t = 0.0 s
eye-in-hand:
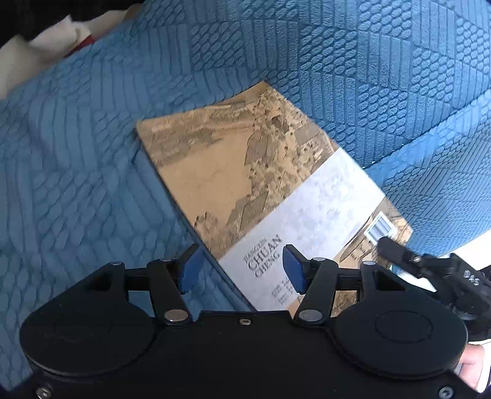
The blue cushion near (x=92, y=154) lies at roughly 6 in from the camera.
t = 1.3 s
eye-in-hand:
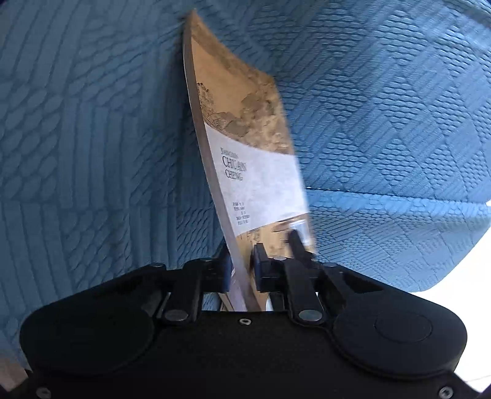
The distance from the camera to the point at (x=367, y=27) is 8 in.
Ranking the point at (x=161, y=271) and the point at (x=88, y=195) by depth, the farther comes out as the point at (x=88, y=195).
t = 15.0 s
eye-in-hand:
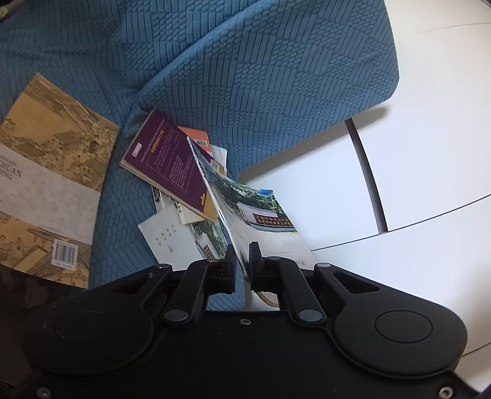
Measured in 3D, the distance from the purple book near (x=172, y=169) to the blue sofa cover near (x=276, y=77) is 11 in.
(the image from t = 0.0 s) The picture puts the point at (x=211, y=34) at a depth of 9 in.
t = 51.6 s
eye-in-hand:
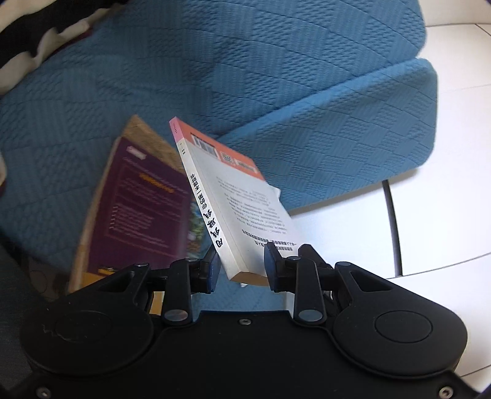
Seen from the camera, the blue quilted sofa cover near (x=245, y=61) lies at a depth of 15 in.
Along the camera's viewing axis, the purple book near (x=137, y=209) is 11 in out.
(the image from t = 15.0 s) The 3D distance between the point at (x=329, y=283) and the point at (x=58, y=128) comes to 15 in.
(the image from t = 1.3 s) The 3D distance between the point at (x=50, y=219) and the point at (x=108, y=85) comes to 4 in.
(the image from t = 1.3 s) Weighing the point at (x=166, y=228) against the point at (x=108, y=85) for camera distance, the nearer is the point at (x=108, y=85).
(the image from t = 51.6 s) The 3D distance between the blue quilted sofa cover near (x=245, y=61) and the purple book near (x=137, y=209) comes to 13 in.
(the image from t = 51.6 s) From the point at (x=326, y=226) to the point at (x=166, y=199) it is 23 in.
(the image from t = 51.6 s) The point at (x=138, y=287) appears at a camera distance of 3 in.
